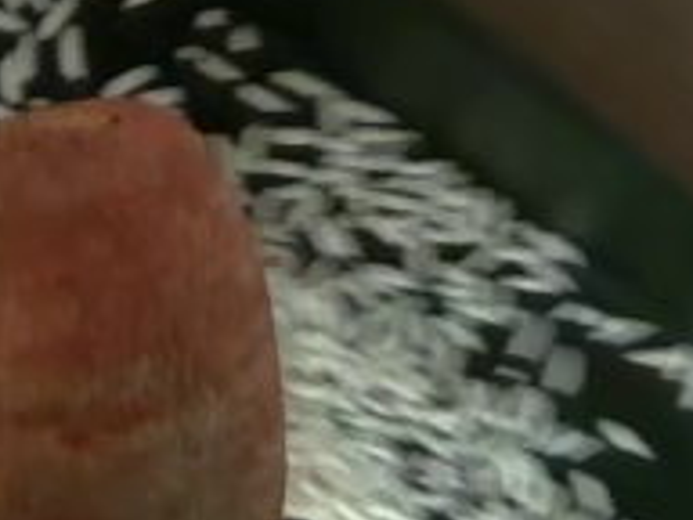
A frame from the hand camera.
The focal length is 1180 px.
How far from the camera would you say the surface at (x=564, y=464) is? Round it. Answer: Somewhere near 19 centimetres.
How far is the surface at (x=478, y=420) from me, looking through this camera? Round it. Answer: Depth: 18 centimetres.
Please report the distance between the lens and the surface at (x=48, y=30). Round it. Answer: It's roughly 15 centimetres from the lens.
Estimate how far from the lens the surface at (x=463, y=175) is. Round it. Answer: Roughly 17 centimetres.
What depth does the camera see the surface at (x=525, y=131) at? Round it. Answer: It's roughly 17 centimetres from the lens.
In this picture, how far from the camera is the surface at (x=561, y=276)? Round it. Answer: Roughly 18 centimetres from the viewpoint.
